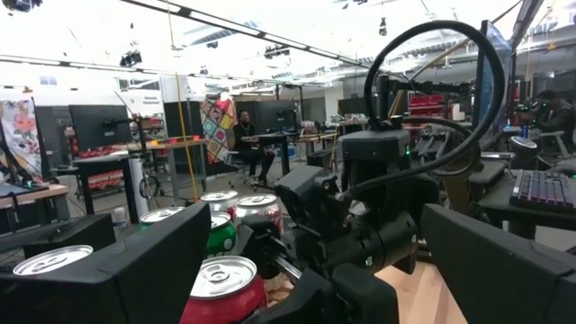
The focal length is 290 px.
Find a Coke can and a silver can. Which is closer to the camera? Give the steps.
Coke can: pixel (227, 300), depth ≈ 19.1 cm
Silver can: pixel (258, 203), depth ≈ 37.5 cm
Comparison: 19.1 < 37.5
Answer: Coke can
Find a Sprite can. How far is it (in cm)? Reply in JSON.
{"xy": [222, 232], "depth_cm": 30.2}
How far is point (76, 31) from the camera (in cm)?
424.9
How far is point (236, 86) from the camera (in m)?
5.783
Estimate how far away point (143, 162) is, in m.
3.392
